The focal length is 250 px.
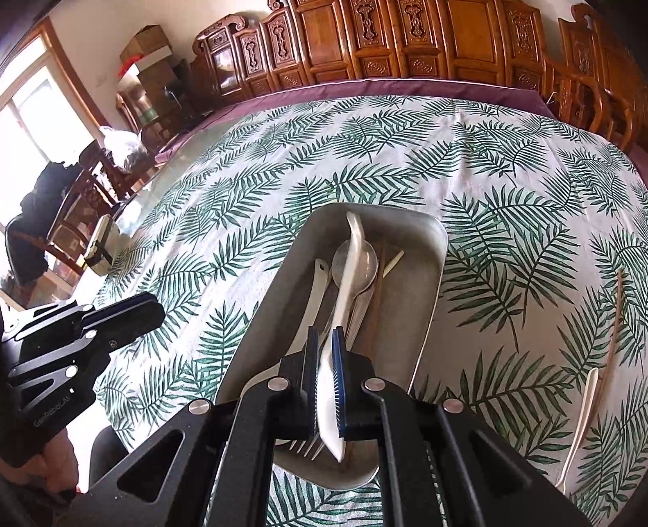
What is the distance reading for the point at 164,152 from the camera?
3.904 feet

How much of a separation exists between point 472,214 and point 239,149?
19.32 inches

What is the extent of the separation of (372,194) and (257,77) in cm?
143.3

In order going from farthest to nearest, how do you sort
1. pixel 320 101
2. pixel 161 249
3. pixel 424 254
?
pixel 320 101 → pixel 161 249 → pixel 424 254

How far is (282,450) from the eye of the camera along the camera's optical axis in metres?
0.144

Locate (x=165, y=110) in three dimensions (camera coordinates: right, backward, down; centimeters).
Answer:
(-109.1, -125.3, -107.0)

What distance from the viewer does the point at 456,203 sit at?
0.845 feet

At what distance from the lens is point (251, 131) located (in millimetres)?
563

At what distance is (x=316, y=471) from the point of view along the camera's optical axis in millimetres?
124

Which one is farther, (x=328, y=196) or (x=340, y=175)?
(x=340, y=175)

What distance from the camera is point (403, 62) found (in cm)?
83.3

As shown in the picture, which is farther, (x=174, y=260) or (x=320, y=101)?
(x=320, y=101)

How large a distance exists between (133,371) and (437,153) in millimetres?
533

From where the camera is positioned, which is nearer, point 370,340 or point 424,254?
point 370,340

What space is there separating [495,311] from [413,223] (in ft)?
0.352

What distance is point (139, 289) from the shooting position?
1.121 feet

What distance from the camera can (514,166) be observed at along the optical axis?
265mm

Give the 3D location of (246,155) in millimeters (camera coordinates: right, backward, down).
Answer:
(-163, -482, -230)

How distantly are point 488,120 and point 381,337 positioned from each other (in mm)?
447

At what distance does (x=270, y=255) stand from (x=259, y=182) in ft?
0.538

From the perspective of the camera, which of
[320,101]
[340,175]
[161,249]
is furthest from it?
[320,101]

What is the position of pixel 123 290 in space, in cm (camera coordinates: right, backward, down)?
(-37.6, -36.1, 4.7)

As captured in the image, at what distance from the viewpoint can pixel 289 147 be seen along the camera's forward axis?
437mm
